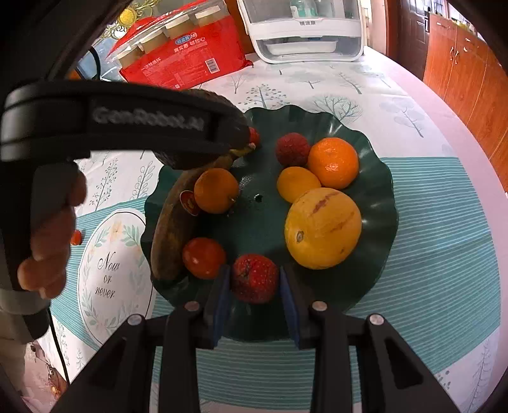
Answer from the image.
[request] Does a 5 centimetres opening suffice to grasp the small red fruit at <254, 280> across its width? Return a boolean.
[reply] true
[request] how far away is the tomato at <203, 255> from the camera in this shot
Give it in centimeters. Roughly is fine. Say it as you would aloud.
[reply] fourteen centimetres
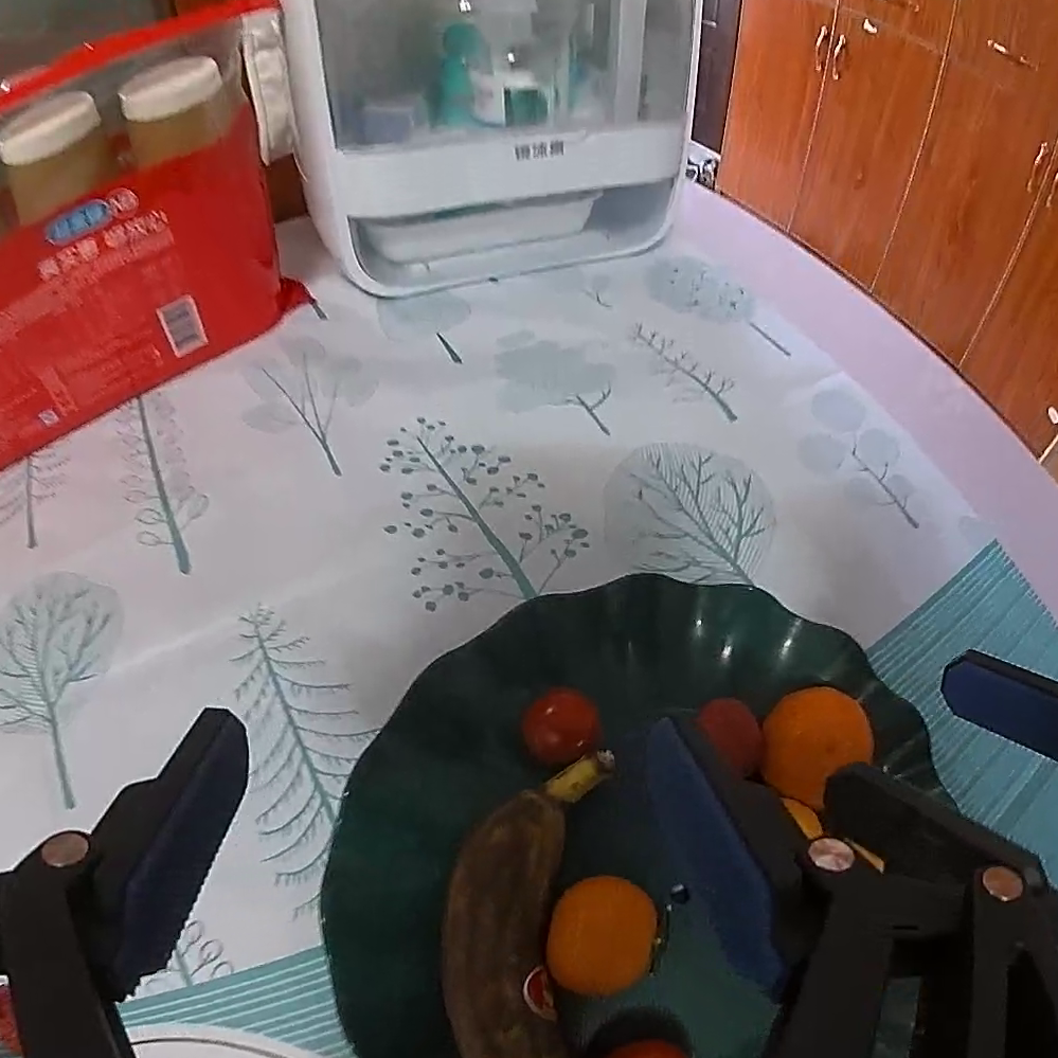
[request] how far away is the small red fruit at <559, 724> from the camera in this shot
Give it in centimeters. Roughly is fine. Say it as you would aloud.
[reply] twenty-two centimetres
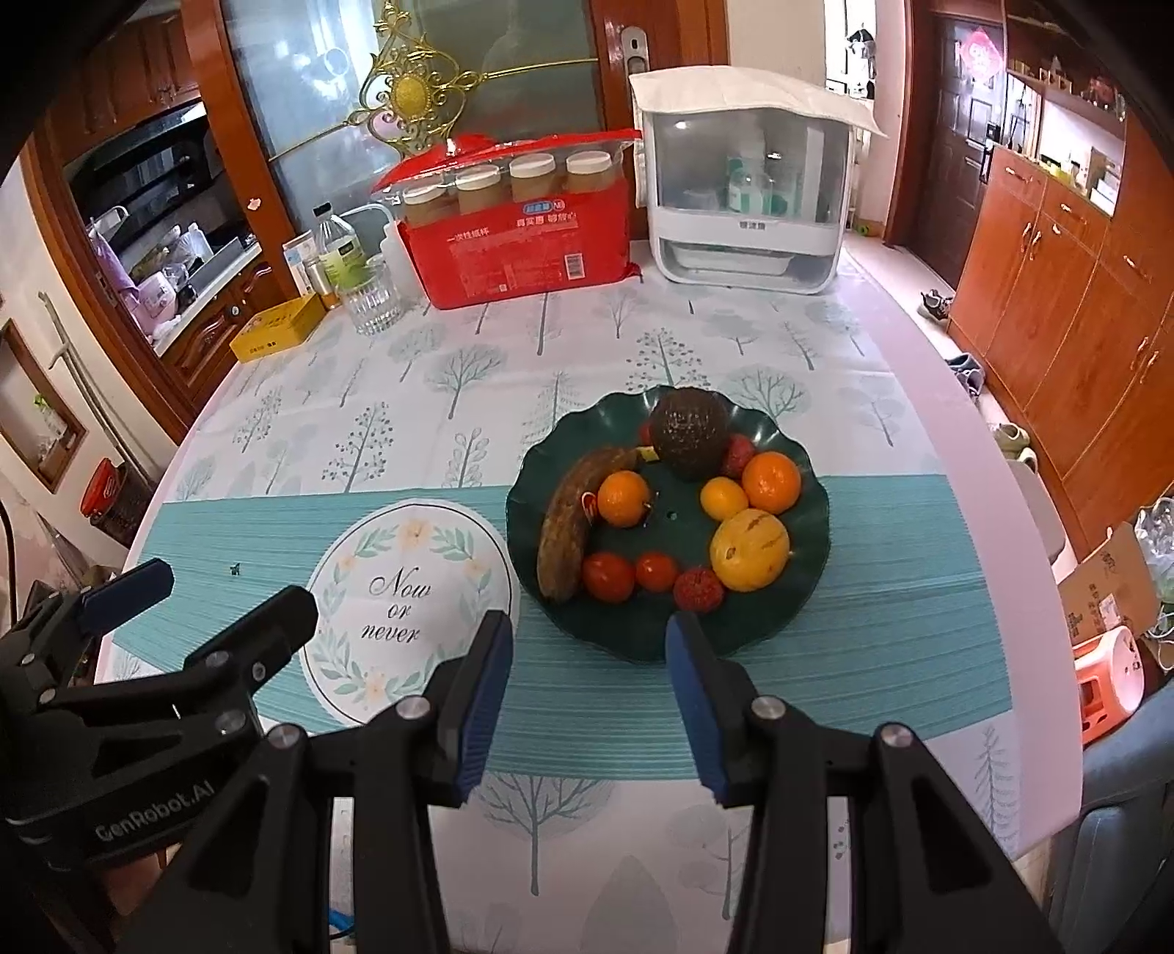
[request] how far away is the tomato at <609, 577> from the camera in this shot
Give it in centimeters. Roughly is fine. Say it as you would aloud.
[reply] twenty-nine centimetres
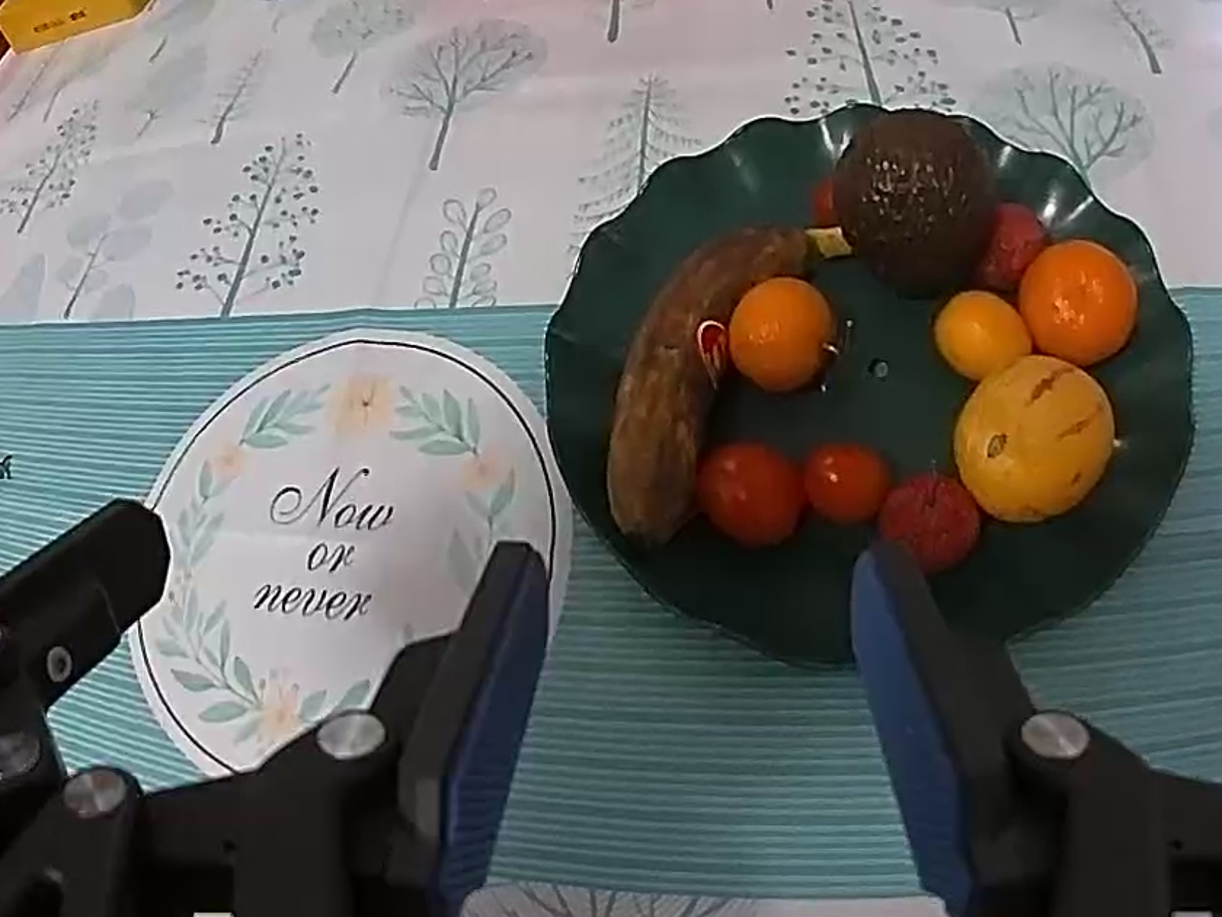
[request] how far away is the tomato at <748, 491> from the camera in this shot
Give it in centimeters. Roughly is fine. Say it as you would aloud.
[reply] twenty-nine centimetres
